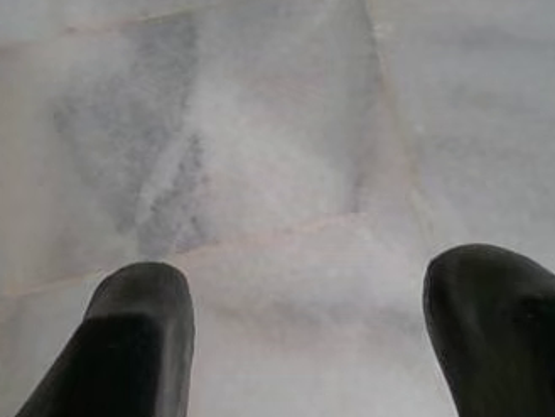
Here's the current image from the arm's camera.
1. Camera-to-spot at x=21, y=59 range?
about 69cm
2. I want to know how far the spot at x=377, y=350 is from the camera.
about 67cm
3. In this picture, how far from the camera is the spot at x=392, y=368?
about 67cm
